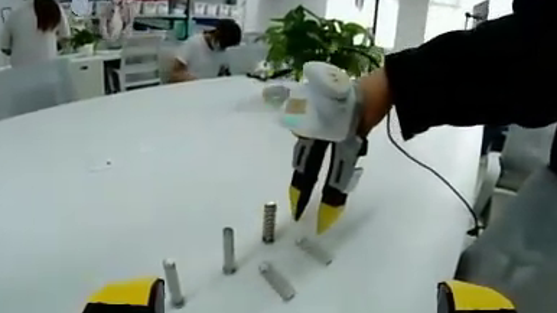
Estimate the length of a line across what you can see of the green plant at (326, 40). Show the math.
Real span ≈ 33.1 cm
Edges: (267, 44), (373, 38)
Span in pixels = √((373 - 267)² + (44 - 38)²) = 106 px
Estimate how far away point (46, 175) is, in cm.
42.0
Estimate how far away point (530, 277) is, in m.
0.217
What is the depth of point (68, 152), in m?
0.520
